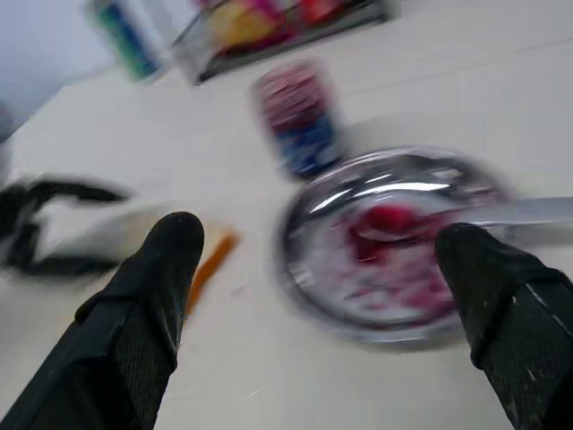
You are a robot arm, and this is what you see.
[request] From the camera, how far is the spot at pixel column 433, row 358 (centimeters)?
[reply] 17.2cm
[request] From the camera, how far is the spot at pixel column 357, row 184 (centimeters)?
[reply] 26.0cm
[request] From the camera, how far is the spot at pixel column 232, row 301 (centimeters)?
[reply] 24.1cm
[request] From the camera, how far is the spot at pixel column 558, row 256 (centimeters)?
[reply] 18.3cm
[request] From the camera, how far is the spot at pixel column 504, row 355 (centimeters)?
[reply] 7.2cm
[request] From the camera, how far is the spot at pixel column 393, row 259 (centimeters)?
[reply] 21.8cm
